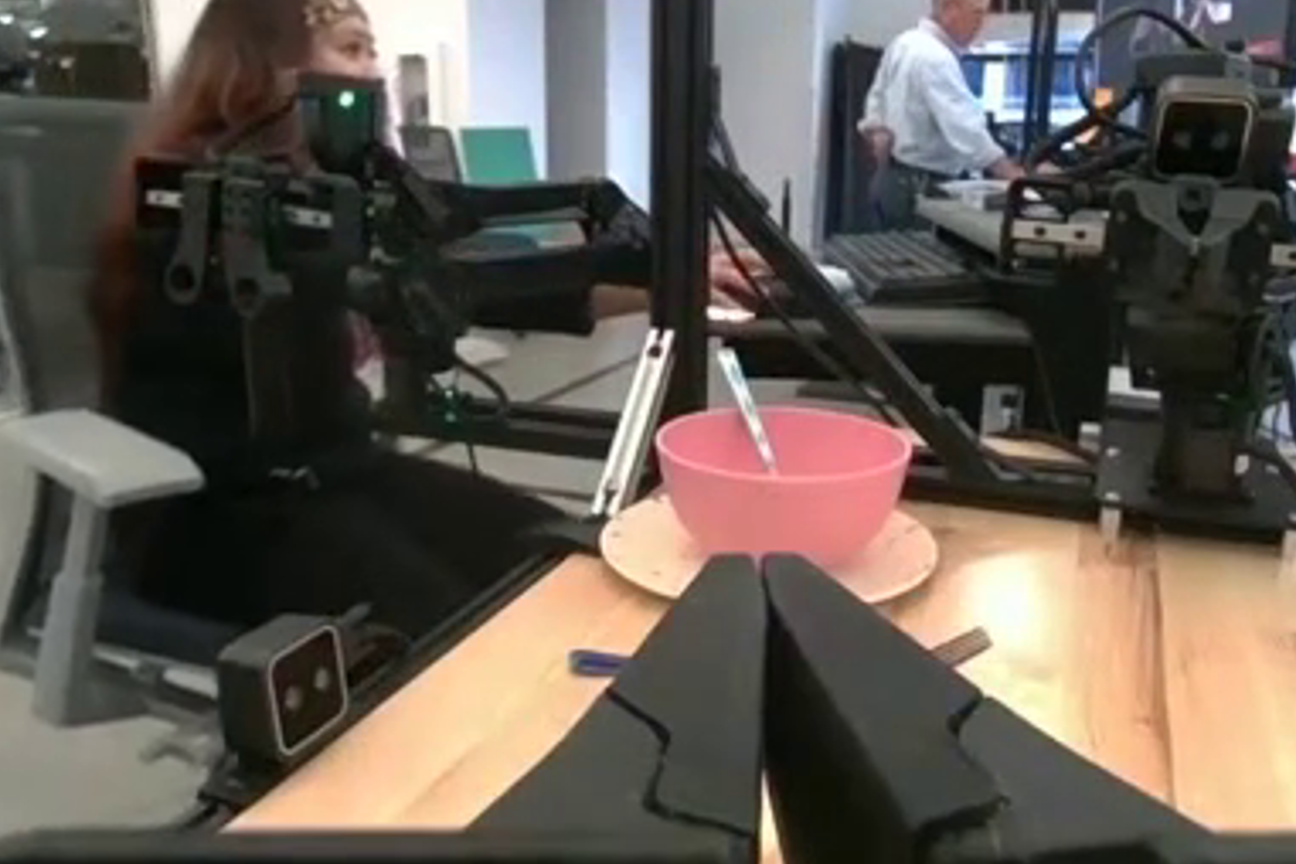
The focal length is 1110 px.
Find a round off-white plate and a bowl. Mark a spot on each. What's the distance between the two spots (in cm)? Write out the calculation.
Round off-white plate: at (648, 549), depth: about 66.8 cm
Bowl: at (814, 508), depth: about 60.8 cm
Offset in the image plane: about 9.7 cm
Depth offset = 66.8 - 60.8 = 6.0 cm
Distance = sqrt(offset in the image plane^2 + depth offset^2) = sqrt(9.7^2 + 6.0^2) = 11.4 cm
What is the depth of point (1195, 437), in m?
0.72
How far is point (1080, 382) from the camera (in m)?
1.06
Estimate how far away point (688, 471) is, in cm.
62.0
